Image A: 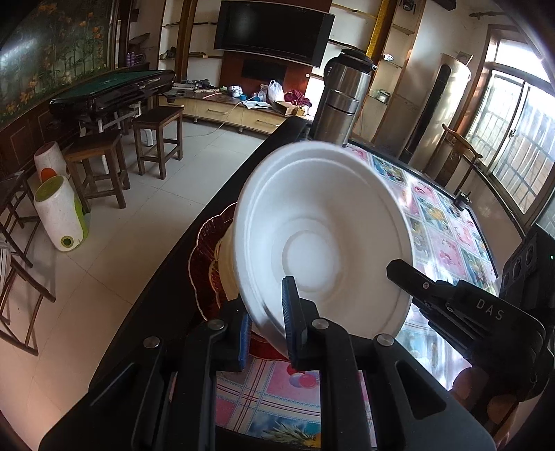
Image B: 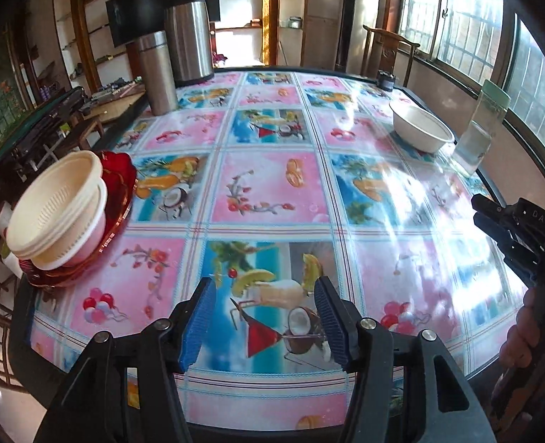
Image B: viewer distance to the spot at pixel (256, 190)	0.255 m
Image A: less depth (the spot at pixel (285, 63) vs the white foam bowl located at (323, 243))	the white foam bowl located at (323, 243)
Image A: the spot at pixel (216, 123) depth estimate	2.255 m
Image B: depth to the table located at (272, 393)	0.131 m
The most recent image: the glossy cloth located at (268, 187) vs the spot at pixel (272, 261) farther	the glossy cloth located at (268, 187)
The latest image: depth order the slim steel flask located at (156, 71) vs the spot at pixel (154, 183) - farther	the slim steel flask located at (156, 71)
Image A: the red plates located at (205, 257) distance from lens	0.212 m
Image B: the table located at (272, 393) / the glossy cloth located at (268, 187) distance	0.215 m
